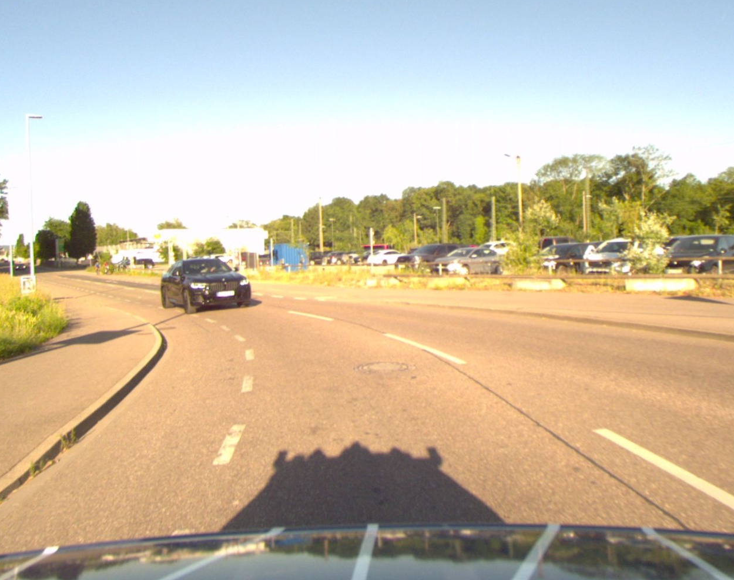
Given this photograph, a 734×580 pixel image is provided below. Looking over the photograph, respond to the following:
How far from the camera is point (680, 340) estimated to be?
8923mm

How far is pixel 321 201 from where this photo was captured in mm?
64981

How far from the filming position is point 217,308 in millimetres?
18653

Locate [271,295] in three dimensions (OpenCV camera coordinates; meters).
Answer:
(-4.30, 0.20, 24.42)

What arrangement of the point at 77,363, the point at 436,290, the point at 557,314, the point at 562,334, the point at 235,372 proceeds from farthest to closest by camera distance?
1. the point at 436,290
2. the point at 557,314
3. the point at 562,334
4. the point at 77,363
5. the point at 235,372

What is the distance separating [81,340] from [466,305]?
965 centimetres

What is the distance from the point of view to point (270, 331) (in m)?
12.1

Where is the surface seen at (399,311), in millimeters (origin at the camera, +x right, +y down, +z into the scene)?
(954, 586, 15567)

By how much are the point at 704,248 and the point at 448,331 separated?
1157 cm

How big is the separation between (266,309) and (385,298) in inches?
161

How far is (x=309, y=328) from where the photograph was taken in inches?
482

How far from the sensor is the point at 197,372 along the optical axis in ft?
26.5

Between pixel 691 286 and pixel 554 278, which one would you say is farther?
pixel 554 278

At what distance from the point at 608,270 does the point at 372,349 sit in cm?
1307

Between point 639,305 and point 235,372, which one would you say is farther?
point 639,305

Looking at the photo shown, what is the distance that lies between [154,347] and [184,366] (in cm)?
208

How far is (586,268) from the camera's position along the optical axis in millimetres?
19581

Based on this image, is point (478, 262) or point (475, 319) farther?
point (478, 262)

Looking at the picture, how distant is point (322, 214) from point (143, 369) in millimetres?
58079

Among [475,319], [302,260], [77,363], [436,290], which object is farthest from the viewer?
[302,260]

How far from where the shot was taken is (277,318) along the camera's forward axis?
575 inches

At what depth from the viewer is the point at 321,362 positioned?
329 inches

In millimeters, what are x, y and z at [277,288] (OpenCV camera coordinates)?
(-4748, -149, 28471)
